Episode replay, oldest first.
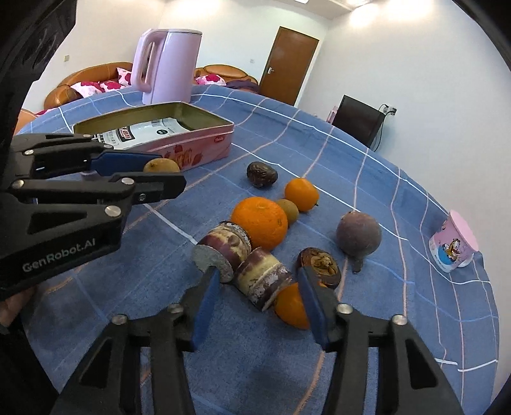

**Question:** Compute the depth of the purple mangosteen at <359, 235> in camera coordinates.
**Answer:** Measured from the camera, the purple mangosteen at <359, 235> is 166 mm away.

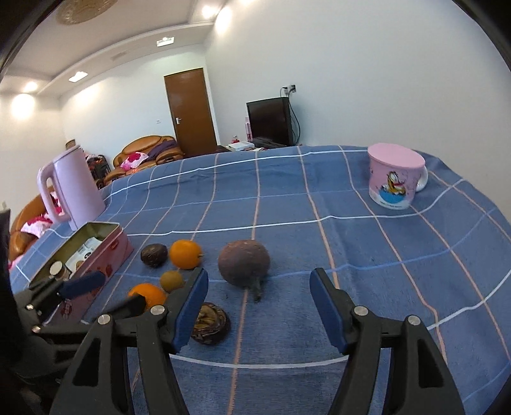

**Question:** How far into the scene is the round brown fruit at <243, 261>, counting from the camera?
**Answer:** From where the picture was taken, the round brown fruit at <243, 261> is about 169 mm away.

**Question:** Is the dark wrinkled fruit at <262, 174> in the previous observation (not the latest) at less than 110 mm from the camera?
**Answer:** no

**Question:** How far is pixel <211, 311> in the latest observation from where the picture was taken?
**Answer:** In camera coordinates, pixel <211, 311> in the latest observation has a depth of 148 mm.

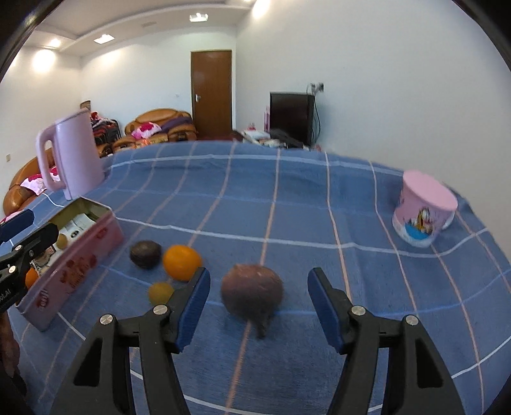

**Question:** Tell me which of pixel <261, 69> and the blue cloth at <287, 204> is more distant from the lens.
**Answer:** Out of pixel <261, 69> and the blue cloth at <287, 204>, the one further from the camera is pixel <261, 69>.

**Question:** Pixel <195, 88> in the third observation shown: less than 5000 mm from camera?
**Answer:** yes

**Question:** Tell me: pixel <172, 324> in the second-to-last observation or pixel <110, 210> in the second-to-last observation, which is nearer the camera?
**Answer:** For pixel <172, 324> in the second-to-last observation versus pixel <110, 210> in the second-to-last observation, closer to the camera is pixel <172, 324> in the second-to-last observation.

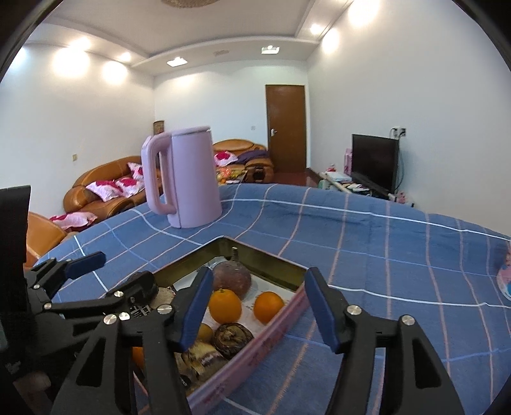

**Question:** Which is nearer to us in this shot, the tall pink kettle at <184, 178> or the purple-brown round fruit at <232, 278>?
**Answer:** Of the tall pink kettle at <184, 178> and the purple-brown round fruit at <232, 278>, the one in front from the camera's view is the purple-brown round fruit.

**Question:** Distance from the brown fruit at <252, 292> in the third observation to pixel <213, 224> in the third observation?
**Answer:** The estimated distance from the brown fruit at <252, 292> in the third observation to pixel <213, 224> in the third observation is 146 mm.

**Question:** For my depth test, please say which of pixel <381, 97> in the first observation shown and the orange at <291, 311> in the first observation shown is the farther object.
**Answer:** Between pixel <381, 97> in the first observation shown and the orange at <291, 311> in the first observation shown, the more distant from the lens is pixel <381, 97> in the first observation shown.

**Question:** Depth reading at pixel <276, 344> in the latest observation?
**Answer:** The camera sees pixel <276, 344> in the latest observation at a depth of 166 mm.

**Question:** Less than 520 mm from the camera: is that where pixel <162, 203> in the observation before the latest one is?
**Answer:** yes

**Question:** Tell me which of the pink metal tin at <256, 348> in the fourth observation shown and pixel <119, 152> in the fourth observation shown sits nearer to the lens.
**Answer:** Of the pink metal tin at <256, 348> in the fourth observation shown and pixel <119, 152> in the fourth observation shown, the camera is closer to the pink metal tin at <256, 348> in the fourth observation shown.

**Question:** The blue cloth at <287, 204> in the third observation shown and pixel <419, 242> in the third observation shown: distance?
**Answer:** A straight line from the blue cloth at <287, 204> in the third observation shown to pixel <419, 242> in the third observation shown would be 216 mm long.

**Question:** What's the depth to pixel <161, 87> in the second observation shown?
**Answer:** The camera is separated from pixel <161, 87> in the second observation shown by 3060 mm.

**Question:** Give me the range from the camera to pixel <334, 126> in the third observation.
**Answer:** The estimated depth of pixel <334, 126> in the third observation from the camera is 1286 mm.

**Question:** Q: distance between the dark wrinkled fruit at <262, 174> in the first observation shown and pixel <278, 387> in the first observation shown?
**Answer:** The real-world distance between the dark wrinkled fruit at <262, 174> in the first observation shown and pixel <278, 387> in the first observation shown is approximately 200 mm.

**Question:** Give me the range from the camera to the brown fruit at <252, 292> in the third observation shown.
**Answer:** Looking through the camera, the brown fruit at <252, 292> in the third observation shown is about 132 mm away.

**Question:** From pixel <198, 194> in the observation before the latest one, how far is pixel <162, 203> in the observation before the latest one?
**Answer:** The estimated distance from pixel <162, 203> in the observation before the latest one to pixel <198, 194> in the observation before the latest one is 64 mm.

